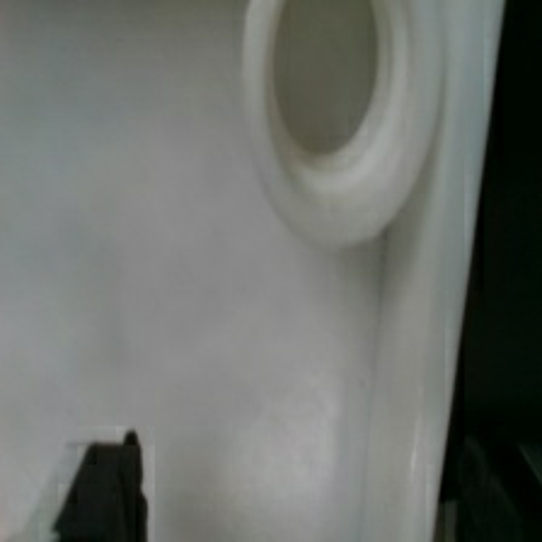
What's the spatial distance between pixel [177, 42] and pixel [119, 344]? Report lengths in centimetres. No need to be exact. approx 5cm
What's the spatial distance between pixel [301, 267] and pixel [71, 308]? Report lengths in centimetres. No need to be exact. approx 6cm
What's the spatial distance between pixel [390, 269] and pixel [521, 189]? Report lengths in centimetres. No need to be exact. approx 4cm
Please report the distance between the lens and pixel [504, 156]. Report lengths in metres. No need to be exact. Close to 0.10m.
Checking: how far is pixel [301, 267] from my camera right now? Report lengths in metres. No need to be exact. 0.10m, roughly.
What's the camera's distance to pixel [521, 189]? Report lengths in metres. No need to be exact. Its depth is about 0.10m.
